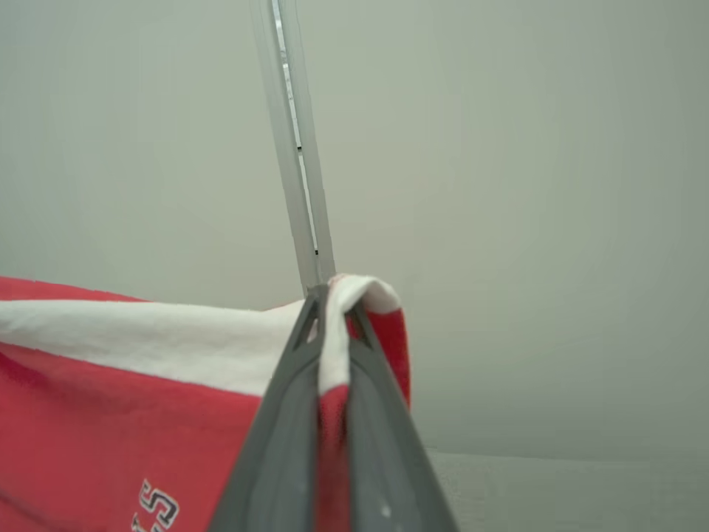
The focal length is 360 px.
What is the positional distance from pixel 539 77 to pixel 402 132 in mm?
211

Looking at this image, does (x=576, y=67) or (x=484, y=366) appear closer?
(x=576, y=67)

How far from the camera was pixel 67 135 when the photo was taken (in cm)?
76.7

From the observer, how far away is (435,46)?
57.7 cm

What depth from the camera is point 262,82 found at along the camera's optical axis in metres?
0.644

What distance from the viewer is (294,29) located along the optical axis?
607 millimetres

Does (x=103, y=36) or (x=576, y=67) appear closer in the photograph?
(x=576, y=67)

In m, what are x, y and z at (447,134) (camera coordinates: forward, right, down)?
(0.613, 0.151, -0.215)

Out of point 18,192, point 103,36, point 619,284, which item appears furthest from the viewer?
point 18,192

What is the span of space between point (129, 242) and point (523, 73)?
2.822 feet

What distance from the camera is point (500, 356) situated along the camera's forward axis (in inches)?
27.69

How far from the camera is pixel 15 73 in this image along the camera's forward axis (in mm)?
746

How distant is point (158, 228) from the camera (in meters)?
0.789

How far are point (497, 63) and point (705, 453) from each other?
75.7 cm

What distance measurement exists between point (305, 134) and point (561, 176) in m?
0.428

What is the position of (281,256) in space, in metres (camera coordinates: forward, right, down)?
(0.743, -0.150, -0.019)

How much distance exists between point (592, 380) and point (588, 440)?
0.416 feet

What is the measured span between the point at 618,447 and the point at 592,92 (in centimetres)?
62.2

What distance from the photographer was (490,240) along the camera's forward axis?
64.7 cm

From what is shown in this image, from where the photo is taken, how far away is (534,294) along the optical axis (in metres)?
0.658

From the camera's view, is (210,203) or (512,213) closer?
(512,213)

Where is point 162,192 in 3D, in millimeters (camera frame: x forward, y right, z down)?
(758, -420, -161)

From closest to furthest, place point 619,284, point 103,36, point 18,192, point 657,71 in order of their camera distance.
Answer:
point 657,71 → point 619,284 → point 103,36 → point 18,192
